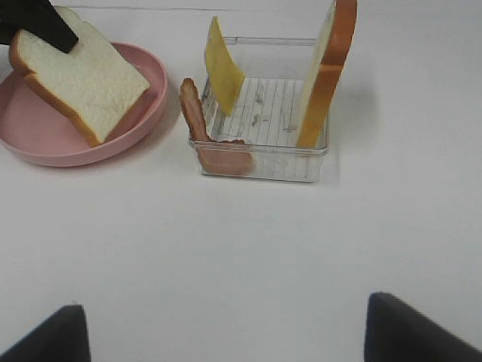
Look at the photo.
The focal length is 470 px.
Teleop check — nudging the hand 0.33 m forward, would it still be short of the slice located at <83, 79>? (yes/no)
yes
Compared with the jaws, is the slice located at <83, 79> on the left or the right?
left
